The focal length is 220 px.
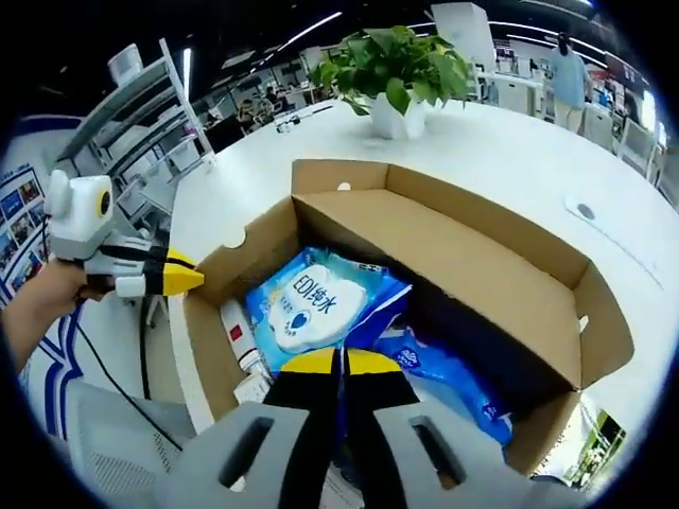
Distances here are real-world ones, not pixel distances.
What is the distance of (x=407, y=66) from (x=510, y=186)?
308 mm

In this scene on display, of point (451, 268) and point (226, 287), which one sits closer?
point (451, 268)

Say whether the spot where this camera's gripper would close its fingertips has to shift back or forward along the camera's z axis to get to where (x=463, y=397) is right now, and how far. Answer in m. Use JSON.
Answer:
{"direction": "back", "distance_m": 0.029}

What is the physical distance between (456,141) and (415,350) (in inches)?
18.99

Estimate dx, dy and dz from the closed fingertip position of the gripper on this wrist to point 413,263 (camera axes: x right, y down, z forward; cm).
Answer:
(3.4, -4.7, 0.6)

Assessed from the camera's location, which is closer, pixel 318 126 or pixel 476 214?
pixel 476 214

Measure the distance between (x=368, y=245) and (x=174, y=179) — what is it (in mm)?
2100

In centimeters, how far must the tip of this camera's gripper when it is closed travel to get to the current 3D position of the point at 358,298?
2.7

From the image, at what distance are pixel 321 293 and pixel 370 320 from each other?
44 millimetres

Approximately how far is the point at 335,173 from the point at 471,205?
164 millimetres

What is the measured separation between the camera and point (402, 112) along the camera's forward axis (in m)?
0.359

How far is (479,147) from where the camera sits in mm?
380

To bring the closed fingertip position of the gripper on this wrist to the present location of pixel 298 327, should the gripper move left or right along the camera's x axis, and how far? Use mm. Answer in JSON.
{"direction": "left", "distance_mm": 39}

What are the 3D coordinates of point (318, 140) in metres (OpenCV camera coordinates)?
(-0.068, -0.345, 0.640)

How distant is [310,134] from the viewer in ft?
2.422

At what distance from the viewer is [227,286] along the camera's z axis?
0.226 meters

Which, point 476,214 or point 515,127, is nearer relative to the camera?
point 476,214

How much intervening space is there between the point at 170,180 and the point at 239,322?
208.8 centimetres

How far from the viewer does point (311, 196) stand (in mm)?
233

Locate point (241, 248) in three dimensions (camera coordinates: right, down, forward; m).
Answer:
(-0.104, -0.002, 0.219)

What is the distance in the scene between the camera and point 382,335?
0.465ft

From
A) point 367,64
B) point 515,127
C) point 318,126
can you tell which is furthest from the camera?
point 318,126

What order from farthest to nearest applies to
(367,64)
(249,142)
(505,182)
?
(249,142), (367,64), (505,182)

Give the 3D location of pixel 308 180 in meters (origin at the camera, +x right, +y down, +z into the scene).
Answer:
(-0.036, -0.078, 0.240)

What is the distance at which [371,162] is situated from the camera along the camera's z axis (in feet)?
0.930

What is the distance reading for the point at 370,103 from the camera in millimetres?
434

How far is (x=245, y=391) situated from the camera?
0.121 m
